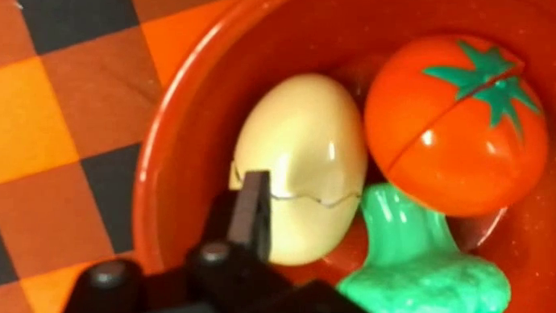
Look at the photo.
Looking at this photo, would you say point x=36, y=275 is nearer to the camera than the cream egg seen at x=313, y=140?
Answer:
no
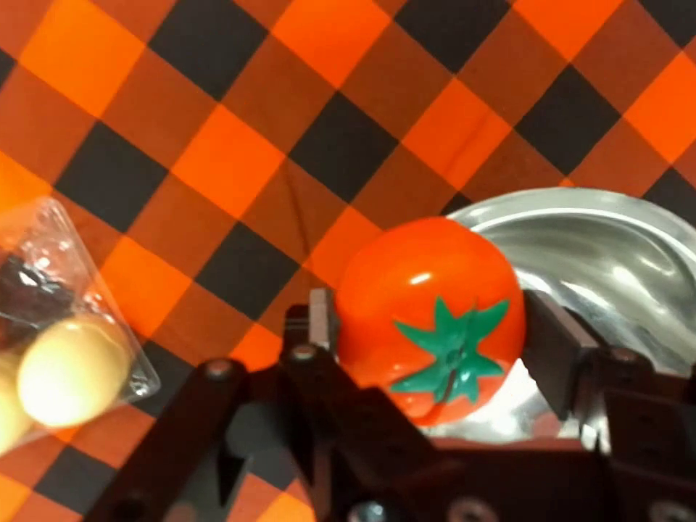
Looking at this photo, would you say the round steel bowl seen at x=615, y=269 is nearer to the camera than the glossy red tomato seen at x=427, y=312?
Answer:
no
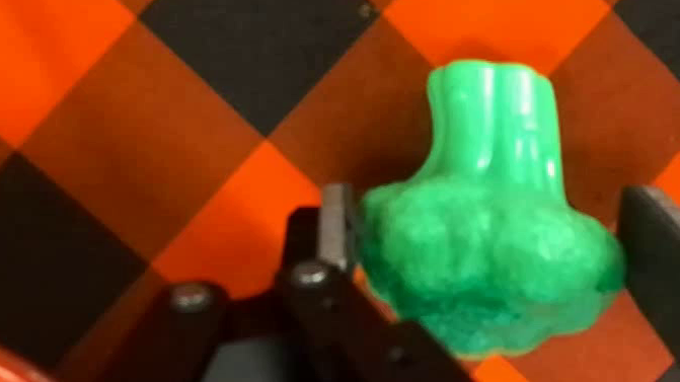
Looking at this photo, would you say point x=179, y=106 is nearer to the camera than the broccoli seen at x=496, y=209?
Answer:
no
